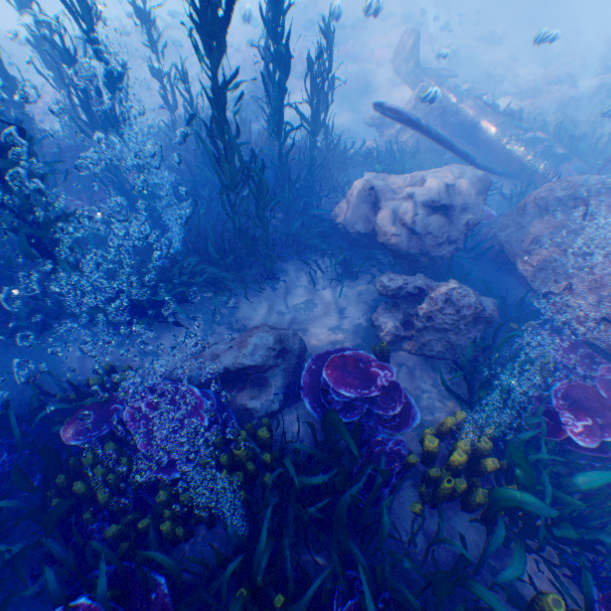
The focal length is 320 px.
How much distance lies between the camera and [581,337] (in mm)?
5699

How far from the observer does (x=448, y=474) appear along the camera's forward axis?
398cm

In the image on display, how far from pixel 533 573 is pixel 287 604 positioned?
277cm

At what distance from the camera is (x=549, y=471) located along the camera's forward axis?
3876 mm

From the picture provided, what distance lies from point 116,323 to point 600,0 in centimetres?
5010

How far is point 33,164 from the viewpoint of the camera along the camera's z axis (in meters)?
5.83

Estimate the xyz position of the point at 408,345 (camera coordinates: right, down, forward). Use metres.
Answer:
(1.93, 0.74, 5.96)

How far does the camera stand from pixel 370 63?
70.6 feet

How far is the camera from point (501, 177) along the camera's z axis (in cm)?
1128

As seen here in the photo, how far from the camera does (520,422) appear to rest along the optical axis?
458cm

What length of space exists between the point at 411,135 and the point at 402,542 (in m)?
12.7

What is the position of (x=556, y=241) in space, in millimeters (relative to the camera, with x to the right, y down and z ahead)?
(4992, -1266, 6366)

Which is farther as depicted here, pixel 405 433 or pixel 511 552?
pixel 405 433

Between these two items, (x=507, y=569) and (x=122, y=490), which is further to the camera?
(x=122, y=490)

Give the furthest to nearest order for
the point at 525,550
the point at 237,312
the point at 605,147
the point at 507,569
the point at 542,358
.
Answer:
the point at 605,147 → the point at 237,312 → the point at 542,358 → the point at 525,550 → the point at 507,569

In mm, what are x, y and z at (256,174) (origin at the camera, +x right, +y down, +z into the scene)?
(-901, -2426, 5853)

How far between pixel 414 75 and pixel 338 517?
684 inches

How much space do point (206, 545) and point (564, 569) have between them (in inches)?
164

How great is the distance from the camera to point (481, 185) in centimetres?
694

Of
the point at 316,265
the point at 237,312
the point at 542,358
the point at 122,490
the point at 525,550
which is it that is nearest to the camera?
the point at 525,550

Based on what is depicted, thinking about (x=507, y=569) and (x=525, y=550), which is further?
(x=525, y=550)

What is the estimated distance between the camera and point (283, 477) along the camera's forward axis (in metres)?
4.06

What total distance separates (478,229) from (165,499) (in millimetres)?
9613
